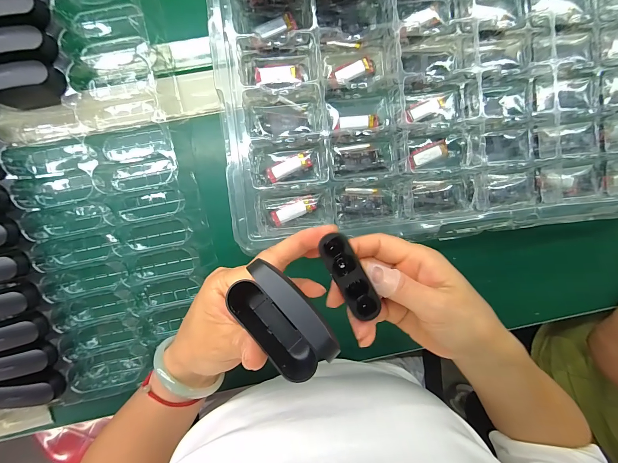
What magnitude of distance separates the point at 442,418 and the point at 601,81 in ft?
1.18

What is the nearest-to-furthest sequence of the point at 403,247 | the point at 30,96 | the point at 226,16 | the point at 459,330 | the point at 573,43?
the point at 459,330
the point at 403,247
the point at 226,16
the point at 30,96
the point at 573,43

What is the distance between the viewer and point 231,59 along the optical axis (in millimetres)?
250

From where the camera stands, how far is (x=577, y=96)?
1.018ft

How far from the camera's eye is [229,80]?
249mm

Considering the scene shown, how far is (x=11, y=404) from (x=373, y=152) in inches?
16.77

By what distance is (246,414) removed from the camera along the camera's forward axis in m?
0.23

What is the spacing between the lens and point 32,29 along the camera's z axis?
0.26 m

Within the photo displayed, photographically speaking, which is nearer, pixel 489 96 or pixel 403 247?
pixel 403 247

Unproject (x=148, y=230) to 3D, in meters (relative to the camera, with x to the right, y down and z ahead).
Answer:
(-0.169, -0.001, 0.315)

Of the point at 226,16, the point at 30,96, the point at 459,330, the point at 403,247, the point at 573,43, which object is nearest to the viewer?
the point at 459,330

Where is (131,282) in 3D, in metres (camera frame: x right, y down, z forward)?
(-0.186, 0.054, 0.313)

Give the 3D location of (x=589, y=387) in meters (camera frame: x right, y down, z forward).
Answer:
(0.439, 0.244, 0.469)

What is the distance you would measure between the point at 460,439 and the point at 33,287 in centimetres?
39.8

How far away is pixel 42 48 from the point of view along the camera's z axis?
26.7 centimetres

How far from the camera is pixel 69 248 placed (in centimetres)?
31.6

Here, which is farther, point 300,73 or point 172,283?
point 172,283

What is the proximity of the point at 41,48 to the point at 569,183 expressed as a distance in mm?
524

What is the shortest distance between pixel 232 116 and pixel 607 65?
36.4cm

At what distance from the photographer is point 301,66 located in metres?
0.28

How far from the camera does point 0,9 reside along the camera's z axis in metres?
0.26

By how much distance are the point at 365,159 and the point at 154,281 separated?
0.845ft
